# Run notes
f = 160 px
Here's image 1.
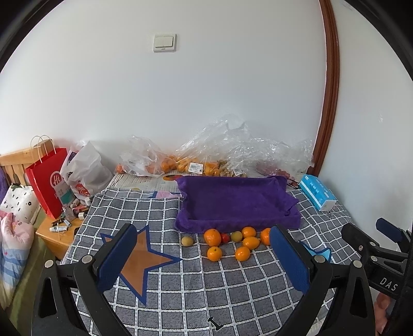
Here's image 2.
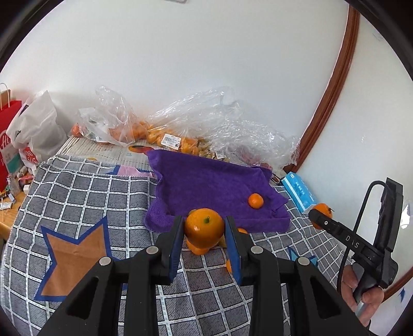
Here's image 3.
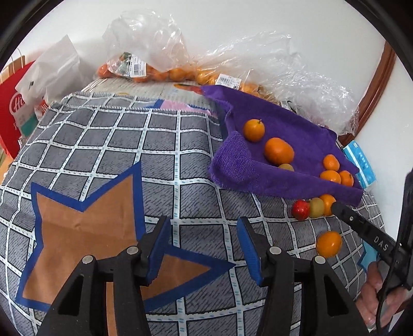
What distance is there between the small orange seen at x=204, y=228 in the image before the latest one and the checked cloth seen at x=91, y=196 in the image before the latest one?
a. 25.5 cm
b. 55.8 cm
a.
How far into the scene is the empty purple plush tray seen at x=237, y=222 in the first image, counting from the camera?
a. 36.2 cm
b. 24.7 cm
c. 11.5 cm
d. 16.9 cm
a.
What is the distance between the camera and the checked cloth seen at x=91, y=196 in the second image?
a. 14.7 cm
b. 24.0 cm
b.
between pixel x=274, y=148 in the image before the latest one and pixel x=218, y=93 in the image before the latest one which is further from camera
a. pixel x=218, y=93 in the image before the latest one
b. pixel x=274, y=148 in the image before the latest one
b.
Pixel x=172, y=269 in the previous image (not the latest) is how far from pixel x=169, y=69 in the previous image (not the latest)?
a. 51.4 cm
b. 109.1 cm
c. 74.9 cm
a.
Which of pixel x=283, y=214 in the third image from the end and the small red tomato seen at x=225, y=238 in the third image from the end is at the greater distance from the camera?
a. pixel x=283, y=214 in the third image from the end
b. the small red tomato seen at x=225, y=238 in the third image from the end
a.
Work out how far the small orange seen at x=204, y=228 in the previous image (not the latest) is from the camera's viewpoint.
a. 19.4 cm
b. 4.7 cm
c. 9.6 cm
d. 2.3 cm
c.
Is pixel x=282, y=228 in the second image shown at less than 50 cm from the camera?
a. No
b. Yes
b.
